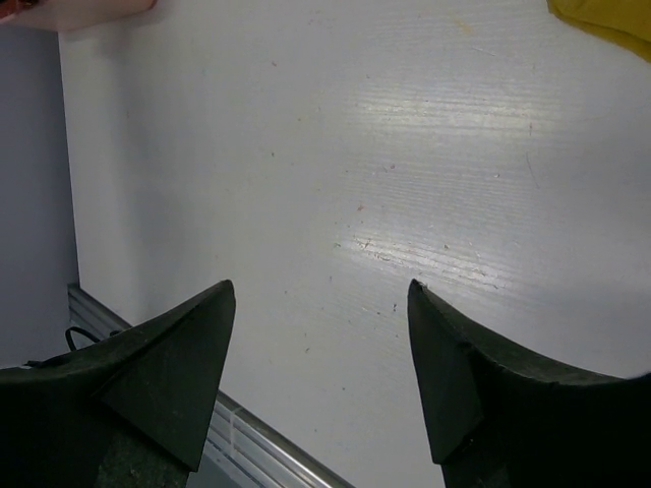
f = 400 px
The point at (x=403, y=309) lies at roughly 294 mm from the camera.
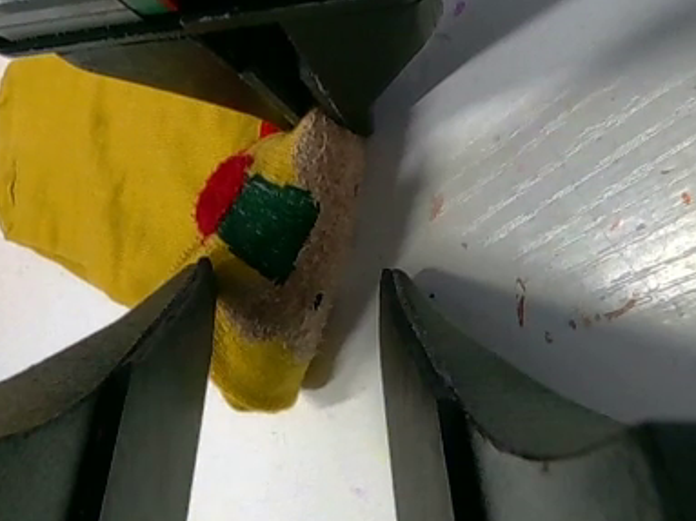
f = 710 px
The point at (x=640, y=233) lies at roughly 120 mm from the camera.
